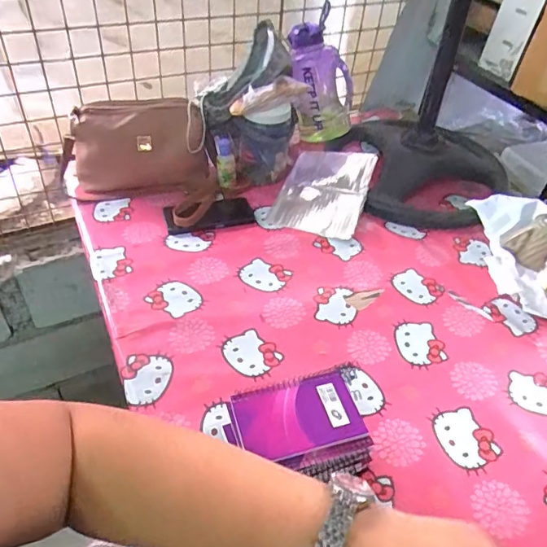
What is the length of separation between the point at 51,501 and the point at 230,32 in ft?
3.29

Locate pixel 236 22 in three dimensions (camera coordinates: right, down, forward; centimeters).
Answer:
(-7.8, -52.7, 101.7)

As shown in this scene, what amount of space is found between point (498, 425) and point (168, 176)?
2.351ft

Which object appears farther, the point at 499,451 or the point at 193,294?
the point at 193,294

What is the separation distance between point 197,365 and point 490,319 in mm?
470

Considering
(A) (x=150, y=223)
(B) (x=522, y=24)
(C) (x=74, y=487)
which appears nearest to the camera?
(C) (x=74, y=487)

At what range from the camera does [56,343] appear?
1.23 m

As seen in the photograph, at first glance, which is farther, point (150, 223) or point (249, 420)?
point (150, 223)

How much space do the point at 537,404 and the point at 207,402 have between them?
45.4cm

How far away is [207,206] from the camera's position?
37.24 inches

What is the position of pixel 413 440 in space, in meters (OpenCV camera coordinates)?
(0.179, 0.214, 0.620)

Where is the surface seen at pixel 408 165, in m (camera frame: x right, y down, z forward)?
(0.294, -0.235, 1.056)

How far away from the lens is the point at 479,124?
1396 mm

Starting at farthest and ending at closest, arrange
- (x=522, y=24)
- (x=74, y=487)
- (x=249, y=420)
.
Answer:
1. (x=522, y=24)
2. (x=249, y=420)
3. (x=74, y=487)

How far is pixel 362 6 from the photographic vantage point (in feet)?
3.72

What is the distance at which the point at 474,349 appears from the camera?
73.2cm

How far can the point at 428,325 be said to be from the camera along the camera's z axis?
30.02 inches

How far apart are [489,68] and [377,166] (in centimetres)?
34.7

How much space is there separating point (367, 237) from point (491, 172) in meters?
0.34

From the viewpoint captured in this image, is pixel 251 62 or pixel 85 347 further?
pixel 85 347

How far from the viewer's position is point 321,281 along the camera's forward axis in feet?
2.66

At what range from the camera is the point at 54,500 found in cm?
29.6

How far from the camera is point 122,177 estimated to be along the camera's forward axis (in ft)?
3.05
